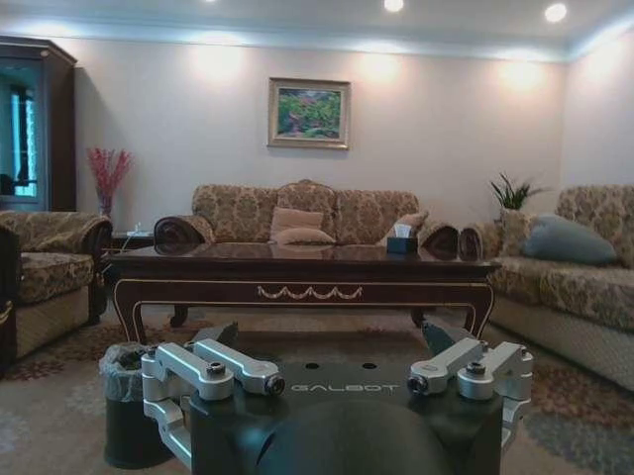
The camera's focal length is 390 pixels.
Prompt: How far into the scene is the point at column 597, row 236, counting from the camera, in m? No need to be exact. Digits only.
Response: 2.2

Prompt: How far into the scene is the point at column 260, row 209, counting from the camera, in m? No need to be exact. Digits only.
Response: 3.5

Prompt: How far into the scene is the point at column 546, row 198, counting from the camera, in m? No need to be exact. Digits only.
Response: 4.0

